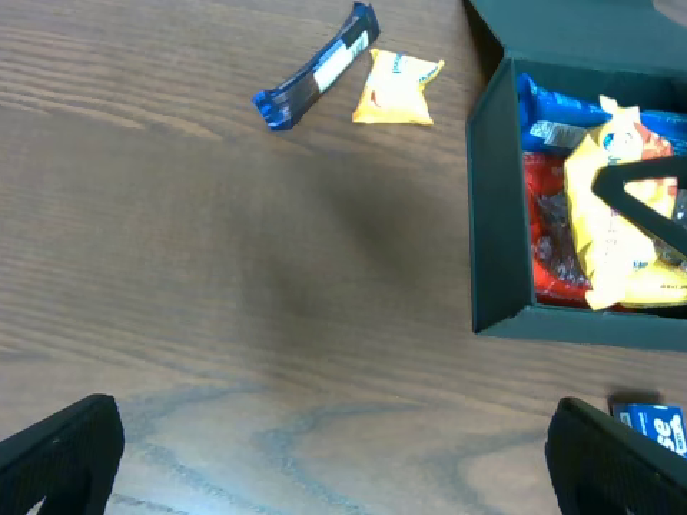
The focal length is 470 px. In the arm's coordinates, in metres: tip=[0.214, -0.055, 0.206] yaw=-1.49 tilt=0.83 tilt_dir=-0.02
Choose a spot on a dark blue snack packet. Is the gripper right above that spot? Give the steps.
Dark blue snack packet: pixel (281, 102)
Where the gripper would land: (293, 431)
Offset right in the image ≈ -0.018 m
Offset up in the image ≈ 0.235 m
Image right, in the arm's axes = (cos(yaw), sin(yaw)) = (cos(-1.49), sin(-1.49)) = (0.081, -0.997)
Image up, in the arm's axes = (-sin(yaw), cos(yaw)) = (0.997, 0.081)
Move = offset right · image right + offset up · image up = -0.018 · (0.081, -0.997) + 0.235 · (0.997, 0.081) = (0.233, 0.037) m
Target = tip + move = (0.214, -0.055) + (0.233, 0.037) = (0.447, -0.018) m
Length of the move = √(0.233² + 0.037²) = 0.236 m
Lined up (within 0.02 m)? 0.236 ≥ 0.02, so no
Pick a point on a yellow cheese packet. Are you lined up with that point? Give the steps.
Yellow cheese packet: pixel (392, 102)
Where the gripper would land: (293, 431)
Offset right in the image ≈ 0.069 m
Offset up in the image ≈ 0.243 m
Image right, in the arm's axes = (cos(yaw), sin(yaw)) = (cos(-1.49), sin(-1.49)) = (0.081, -0.997)
Image up, in the arm's axes = (-sin(yaw), cos(yaw)) = (0.997, 0.081)
Move = offset right · image right + offset up · image up = 0.069 · (0.081, -0.997) + 0.243 · (0.997, 0.081) = (0.248, -0.049) m
Target = tip + move = (0.214, -0.055) + (0.248, -0.049) = (0.462, -0.104) m
Length of the move = √(0.248² + (-0.049)²) = 0.253 m
Lined up (within 0.02 m)? 0.253 ≥ 0.02, so no
